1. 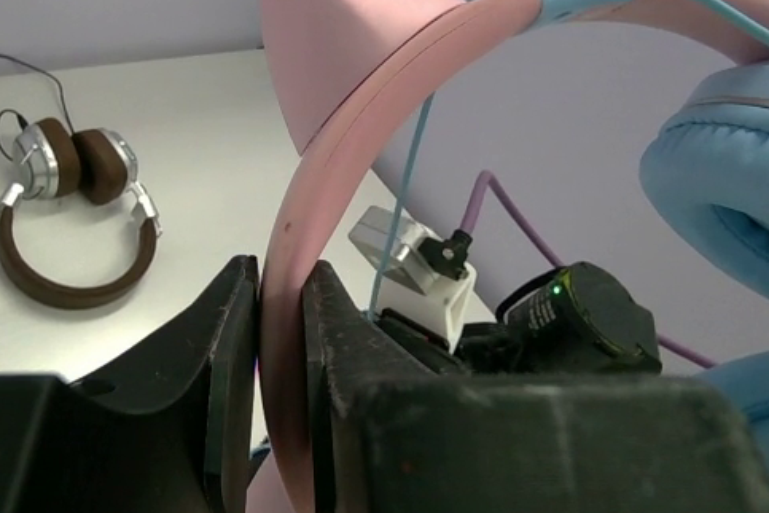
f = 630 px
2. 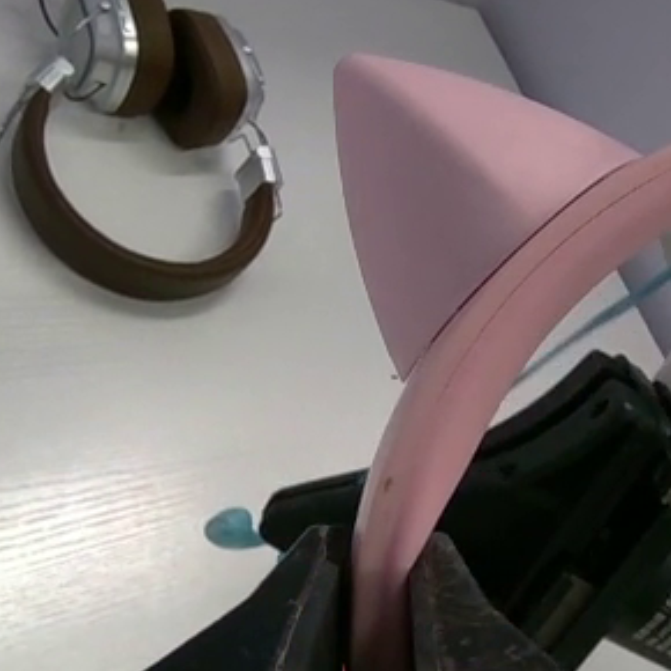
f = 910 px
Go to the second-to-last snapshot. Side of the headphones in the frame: left.
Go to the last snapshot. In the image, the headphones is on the left.
